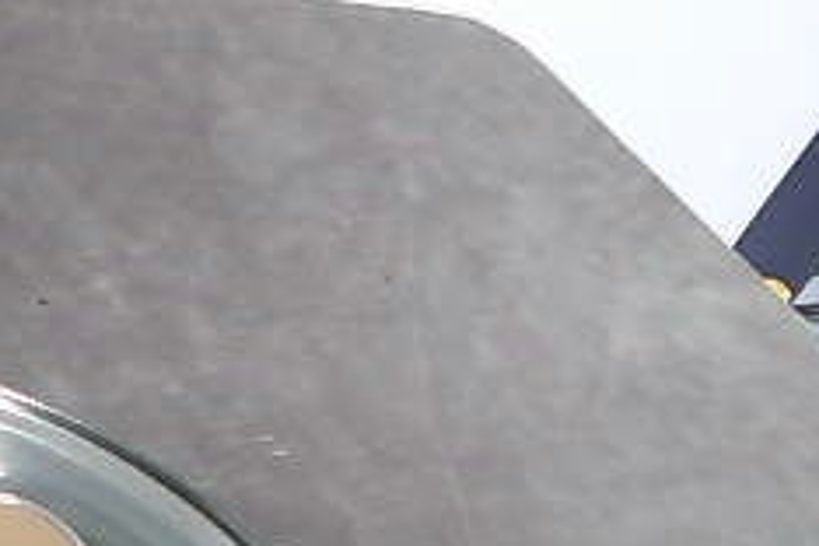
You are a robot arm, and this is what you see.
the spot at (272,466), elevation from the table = 0.0 centimetres
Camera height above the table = 40.2 centimetres
